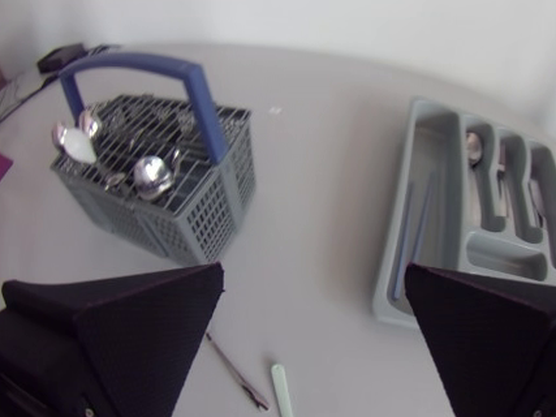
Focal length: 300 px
[request] Which one is more distant from the lens: the surface at [315, 274] or the surface at [481, 0]?
[reply] the surface at [481, 0]
[request] farther from camera: the surface at [86, 129] than the surface at [512, 74]? True or false?
[reply] false
[request] Roughly how far is the surface at [512, 74] from the surface at [347, 132] in the actual scene?
[reply] 48 centimetres
[request] Which is the more faraway one, the surface at [159, 209] or the surface at [349, 5]?
[reply] the surface at [349, 5]
[request] Give the depth of the surface at [347, 132] relative to the camera.
[reply] 46 centimetres
